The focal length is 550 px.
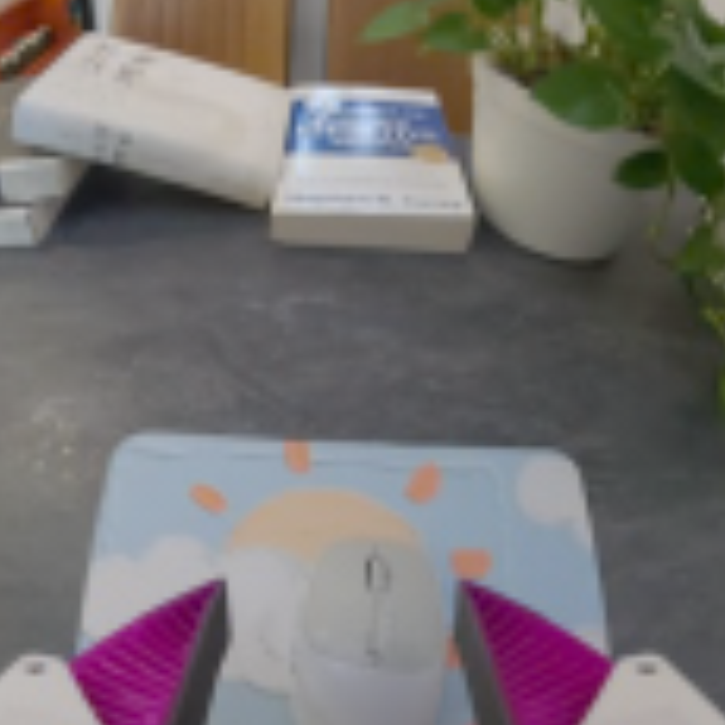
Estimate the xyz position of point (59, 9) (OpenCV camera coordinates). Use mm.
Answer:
(-1660, -2008, 2251)

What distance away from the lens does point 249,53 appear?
41.57 inches

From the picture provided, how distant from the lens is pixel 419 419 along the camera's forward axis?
30.4cm

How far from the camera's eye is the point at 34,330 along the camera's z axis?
1.047ft

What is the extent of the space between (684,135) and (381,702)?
317mm

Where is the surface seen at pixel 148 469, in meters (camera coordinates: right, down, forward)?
(-0.111, 0.055, 0.269)

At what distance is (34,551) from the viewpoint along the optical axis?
234 millimetres

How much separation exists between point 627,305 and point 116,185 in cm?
42.1

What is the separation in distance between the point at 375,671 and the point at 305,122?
1.360 ft

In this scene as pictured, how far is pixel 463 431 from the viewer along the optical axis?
302 millimetres

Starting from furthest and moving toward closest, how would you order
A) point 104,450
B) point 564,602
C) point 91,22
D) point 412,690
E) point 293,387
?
point 91,22 > point 293,387 > point 104,450 > point 564,602 > point 412,690

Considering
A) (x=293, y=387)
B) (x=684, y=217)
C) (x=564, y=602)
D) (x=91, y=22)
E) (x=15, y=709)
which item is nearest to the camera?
(x=15, y=709)

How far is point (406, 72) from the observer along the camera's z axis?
88.1 centimetres

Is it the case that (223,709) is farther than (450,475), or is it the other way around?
(450,475)

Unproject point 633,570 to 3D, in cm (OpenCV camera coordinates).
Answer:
(14.7, 11.0, 25.5)

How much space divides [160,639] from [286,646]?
12.9cm

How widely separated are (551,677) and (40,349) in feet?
1.095

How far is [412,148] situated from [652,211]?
233mm

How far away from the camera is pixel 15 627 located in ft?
0.680

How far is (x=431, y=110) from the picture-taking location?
0.471 meters

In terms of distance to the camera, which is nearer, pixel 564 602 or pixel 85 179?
pixel 564 602

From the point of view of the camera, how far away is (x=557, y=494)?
0.913 feet

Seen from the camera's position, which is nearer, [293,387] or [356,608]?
[356,608]
